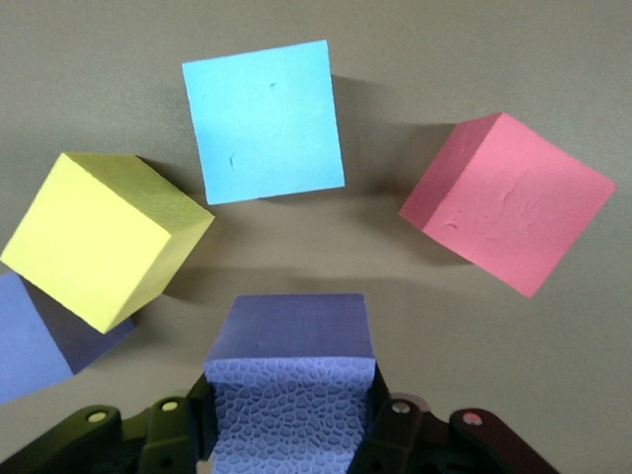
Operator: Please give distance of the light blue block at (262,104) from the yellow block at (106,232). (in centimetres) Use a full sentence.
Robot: distance from the light blue block at (262,104) to the yellow block at (106,232) is roughly 9.0 centimeters
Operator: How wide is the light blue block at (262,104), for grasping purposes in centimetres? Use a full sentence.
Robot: For the light blue block at (262,104), the width is 5.9 centimeters.
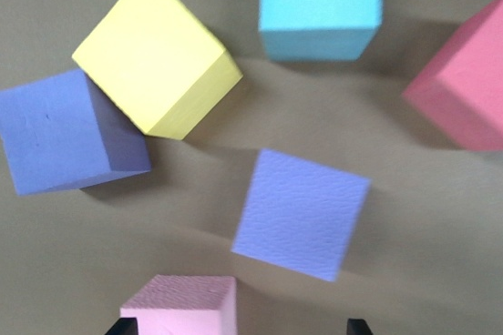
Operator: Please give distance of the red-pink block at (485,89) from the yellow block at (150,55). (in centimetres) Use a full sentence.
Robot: distance from the red-pink block at (485,89) to the yellow block at (150,55) is roughly 17.5 centimeters
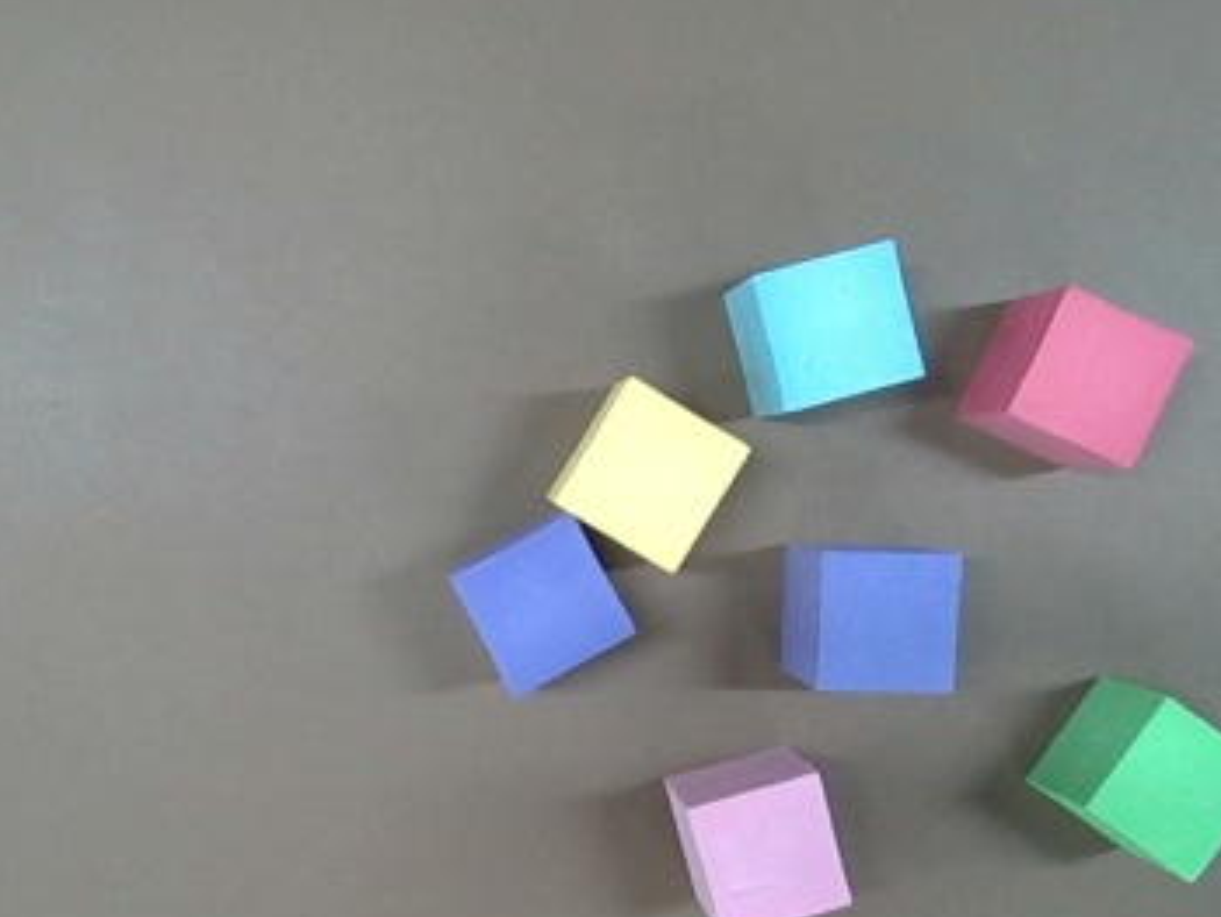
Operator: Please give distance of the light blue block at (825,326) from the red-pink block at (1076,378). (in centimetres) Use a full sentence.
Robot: distance from the light blue block at (825,326) to the red-pink block at (1076,378) is roughly 11.0 centimeters
